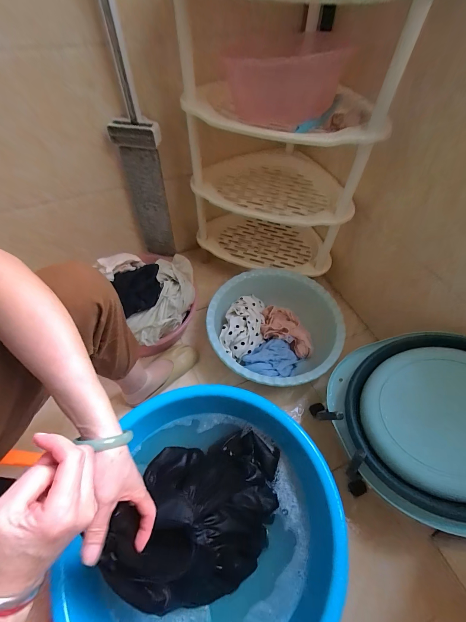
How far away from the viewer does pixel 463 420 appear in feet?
1.611

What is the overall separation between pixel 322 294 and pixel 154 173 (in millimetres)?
588

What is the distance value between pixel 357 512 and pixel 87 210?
1077 millimetres

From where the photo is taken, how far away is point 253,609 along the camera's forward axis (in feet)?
1.460

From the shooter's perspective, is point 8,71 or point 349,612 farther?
point 8,71

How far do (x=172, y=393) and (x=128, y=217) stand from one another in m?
0.608

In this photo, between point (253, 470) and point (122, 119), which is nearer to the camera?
point (253, 470)

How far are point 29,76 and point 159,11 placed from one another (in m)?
0.292

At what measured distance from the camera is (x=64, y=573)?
1.341ft

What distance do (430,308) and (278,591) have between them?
0.719 metres

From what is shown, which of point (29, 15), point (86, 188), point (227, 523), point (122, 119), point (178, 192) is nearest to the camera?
point (227, 523)

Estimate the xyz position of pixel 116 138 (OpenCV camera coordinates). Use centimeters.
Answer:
(-29.4, -42.5, 72.5)

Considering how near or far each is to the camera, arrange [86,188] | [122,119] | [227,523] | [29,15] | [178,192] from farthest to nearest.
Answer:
[178,192] → [86,188] → [122,119] → [29,15] → [227,523]

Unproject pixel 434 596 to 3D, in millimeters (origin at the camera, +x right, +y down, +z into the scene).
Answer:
(402, 572, 506)

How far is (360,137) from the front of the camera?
58.8 centimetres

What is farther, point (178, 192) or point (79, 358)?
point (178, 192)

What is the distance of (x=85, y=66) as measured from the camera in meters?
0.611

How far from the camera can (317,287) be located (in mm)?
842

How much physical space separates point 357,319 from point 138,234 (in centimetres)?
80.4

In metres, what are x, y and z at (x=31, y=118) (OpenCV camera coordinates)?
(-0.452, -0.424, 0.647)

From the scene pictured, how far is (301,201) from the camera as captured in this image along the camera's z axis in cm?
86.5

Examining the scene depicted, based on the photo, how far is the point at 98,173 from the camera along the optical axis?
0.793 meters

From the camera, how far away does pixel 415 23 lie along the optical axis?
49.7 centimetres
